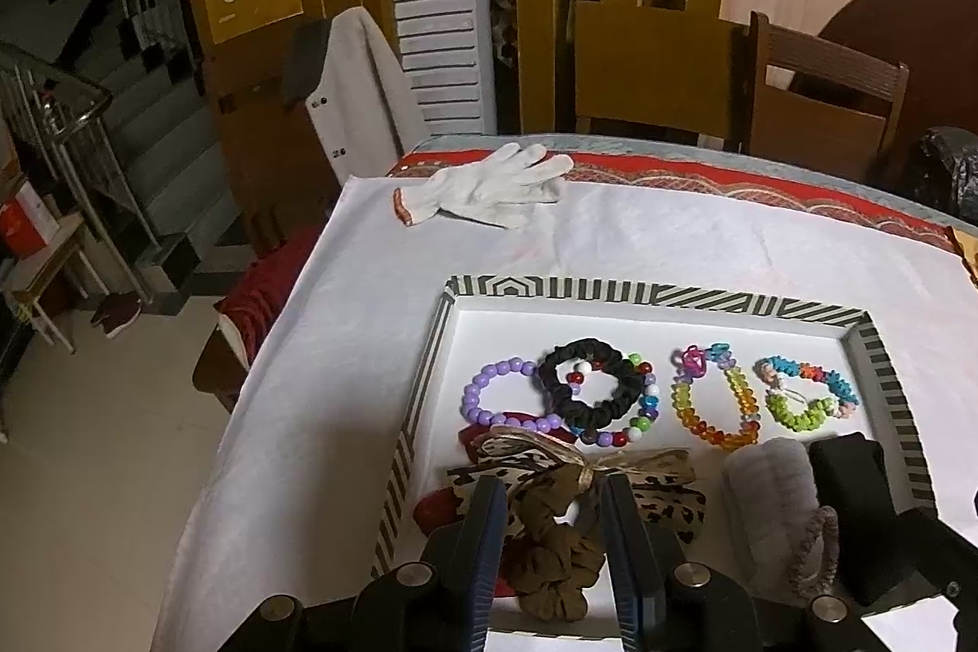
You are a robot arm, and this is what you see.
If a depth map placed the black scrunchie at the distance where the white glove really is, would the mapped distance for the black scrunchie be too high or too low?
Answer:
Too high.
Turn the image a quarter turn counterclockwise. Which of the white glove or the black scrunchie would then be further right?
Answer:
The black scrunchie.
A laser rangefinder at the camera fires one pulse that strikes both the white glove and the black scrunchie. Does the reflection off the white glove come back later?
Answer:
Yes.
